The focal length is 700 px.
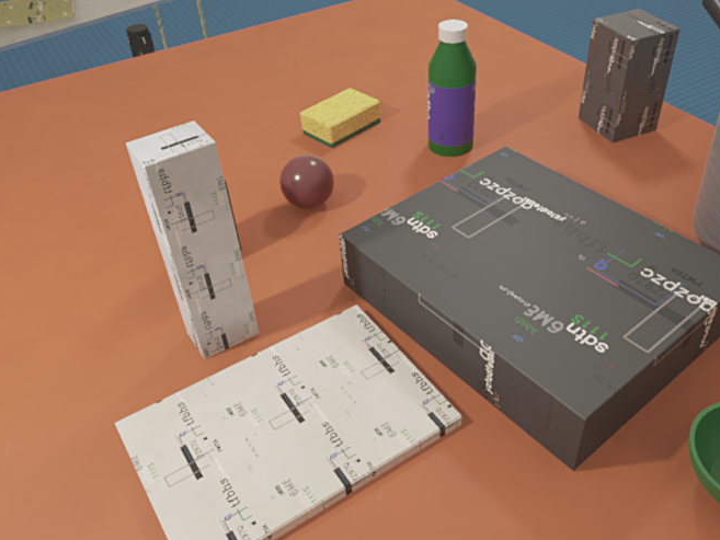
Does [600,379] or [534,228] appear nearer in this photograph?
[600,379]

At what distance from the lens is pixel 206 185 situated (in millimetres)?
501

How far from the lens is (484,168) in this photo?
26.60 inches

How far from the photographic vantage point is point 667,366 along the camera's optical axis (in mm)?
511

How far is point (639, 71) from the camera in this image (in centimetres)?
75.4

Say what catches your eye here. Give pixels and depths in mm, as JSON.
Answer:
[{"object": "book", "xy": [280, 439], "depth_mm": 513}, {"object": "bottle", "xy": [452, 92], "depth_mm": 751}, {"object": "box", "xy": [544, 296], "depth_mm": 536}]

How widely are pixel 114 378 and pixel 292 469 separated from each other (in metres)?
0.185

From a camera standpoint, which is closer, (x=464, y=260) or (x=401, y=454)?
(x=401, y=454)

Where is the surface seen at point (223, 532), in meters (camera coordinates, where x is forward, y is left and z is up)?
(0.462, 0.089, -0.171)

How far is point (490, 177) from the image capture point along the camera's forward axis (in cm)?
66.2

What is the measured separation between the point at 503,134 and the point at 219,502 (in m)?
0.551

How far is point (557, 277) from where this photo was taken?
55.1 centimetres

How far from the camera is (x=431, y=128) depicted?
0.797m

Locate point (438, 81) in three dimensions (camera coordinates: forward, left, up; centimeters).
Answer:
(74.9, -8.5, 20.4)

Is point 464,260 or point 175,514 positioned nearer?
point 175,514

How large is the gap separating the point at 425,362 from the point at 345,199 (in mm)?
246

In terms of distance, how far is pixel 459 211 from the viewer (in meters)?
0.625

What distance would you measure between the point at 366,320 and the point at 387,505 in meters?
0.169
